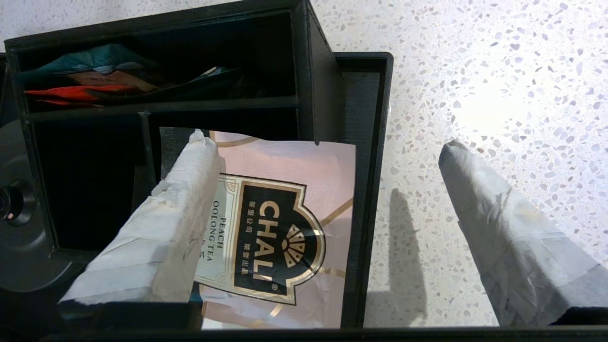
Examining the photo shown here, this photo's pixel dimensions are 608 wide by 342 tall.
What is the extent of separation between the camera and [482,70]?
17.7cm

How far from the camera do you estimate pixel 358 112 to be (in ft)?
0.631

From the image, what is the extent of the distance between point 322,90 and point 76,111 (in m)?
0.123

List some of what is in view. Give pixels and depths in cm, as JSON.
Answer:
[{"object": "pink tea sachet", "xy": [285, 228], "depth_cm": 12.2}]

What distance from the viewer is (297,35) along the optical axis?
0.117 meters

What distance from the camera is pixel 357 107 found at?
0.632ft

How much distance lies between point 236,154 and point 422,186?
0.113 meters

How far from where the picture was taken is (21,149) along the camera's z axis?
23.7 centimetres

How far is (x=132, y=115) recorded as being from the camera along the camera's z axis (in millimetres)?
141

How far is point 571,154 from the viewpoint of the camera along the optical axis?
0.161 m

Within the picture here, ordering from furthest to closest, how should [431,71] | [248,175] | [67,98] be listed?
[431,71] > [67,98] > [248,175]

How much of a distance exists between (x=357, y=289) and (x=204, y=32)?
6.28 inches

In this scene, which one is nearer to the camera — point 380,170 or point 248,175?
point 248,175

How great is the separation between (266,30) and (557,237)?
12.1cm

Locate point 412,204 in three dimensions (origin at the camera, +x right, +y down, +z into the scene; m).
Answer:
(0.063, 0.020, 0.182)

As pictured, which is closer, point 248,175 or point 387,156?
point 248,175

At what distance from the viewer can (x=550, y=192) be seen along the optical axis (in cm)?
16.3

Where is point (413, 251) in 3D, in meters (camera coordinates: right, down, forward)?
(0.064, 0.047, 0.180)
